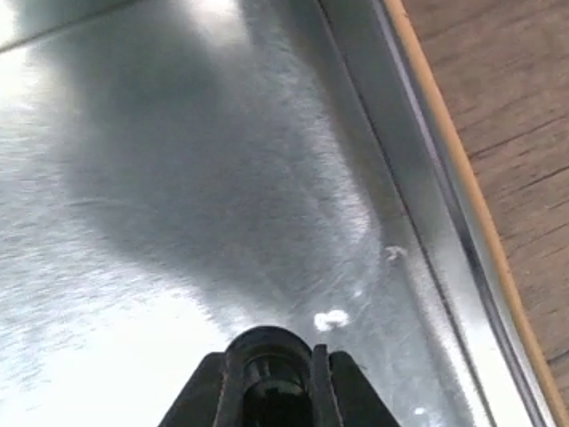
<question>distance camera the surface at (539,7)
Answer in centimeters. Return JSON.</question>
<answer>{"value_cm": 15.9}</answer>
<question>Quick check: how far is the surface at (10,23) from the surface at (539,7), in centimeters? Return JSON.</question>
<answer>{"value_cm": 13.5}</answer>
<question>Estimate the distance from the camera to the surface at (256,250). Answer in centimeters. Return JSON.</question>
<answer>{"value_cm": 15.5}</answer>
<question>I'd like to know the distance between the surface at (256,250) and the surface at (563,71). Answer in centimeters. Return JSON.</question>
<answer>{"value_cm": 9.1}</answer>
<question>Tell me how far into the scene the surface at (29,315) sits, measured from the camera. Answer in centimeters. Return JSON.</question>
<answer>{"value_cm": 15.2}</answer>
<question>How far from the surface at (29,315) is the surface at (155,314), in centimeters? Return JSON.</question>
<answer>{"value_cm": 3.1}</answer>
<question>What depth does the camera see the surface at (155,314) at, in centimeters? Return JSON.</question>
<answer>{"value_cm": 15.4}</answer>
